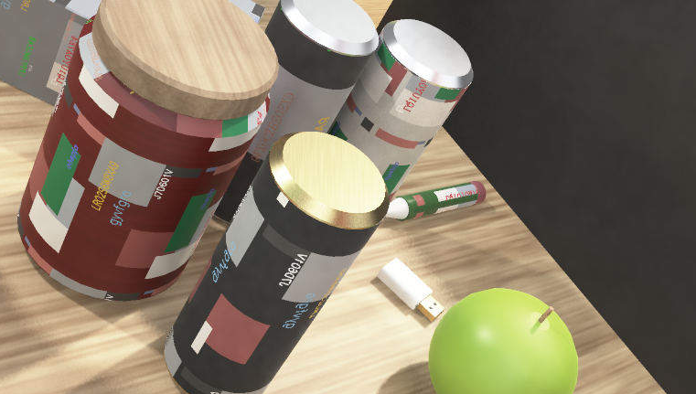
The distance between the lens and the can at (274, 267) is 15.1 inches.
From the lens, the jar at (144, 137) is about 15.3 inches away.
The straight-line distance between the can at (274, 267) and the USB stick at (410, 289) is 7.2 inches.
The distance between the camera and pixel (411, 198) comes out to 23.8 inches.
The estimated depth of the marker at (436, 200) from the camera is 24.3 inches.
Measured point to point, the marker at (436, 200) and the jar at (144, 137) are 10.5 inches apart.
